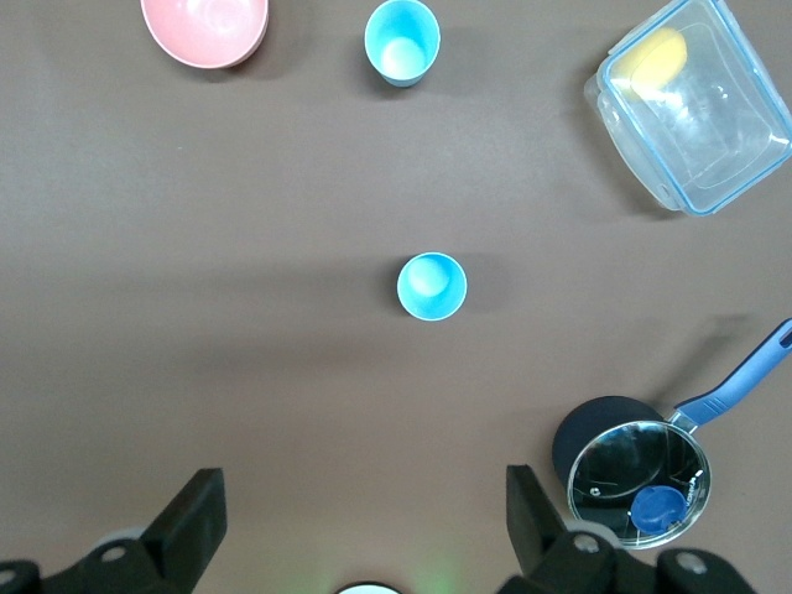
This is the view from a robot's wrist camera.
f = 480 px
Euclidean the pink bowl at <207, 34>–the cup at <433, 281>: 15.6 in.
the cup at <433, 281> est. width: 3.4 in.
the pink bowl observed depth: 21.8 in.
